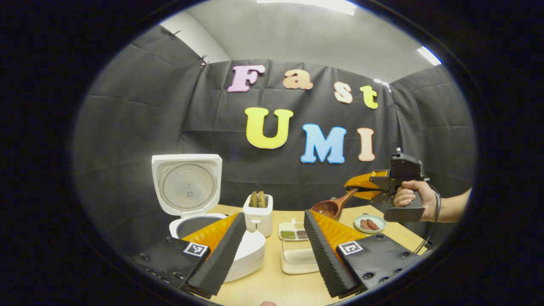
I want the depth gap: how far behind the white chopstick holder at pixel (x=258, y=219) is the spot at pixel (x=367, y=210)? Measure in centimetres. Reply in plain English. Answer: Depth-wise, the spot at pixel (x=367, y=210) exceeds the white chopstick holder at pixel (x=258, y=219) by 21.0 centimetres.
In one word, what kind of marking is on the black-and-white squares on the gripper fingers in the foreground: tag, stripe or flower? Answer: Tag
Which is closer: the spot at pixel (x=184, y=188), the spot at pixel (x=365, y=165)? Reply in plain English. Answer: Between the spot at pixel (x=184, y=188) and the spot at pixel (x=365, y=165), the one that comes first in depth is the spot at pixel (x=184, y=188).
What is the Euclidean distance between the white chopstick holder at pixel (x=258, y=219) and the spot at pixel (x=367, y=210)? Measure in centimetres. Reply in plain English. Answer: A straight line from the white chopstick holder at pixel (x=258, y=219) to the spot at pixel (x=367, y=210) would be 80.8 centimetres long.
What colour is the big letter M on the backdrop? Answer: The letter M is blue.
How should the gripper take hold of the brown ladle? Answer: Grip it gently by its handle.
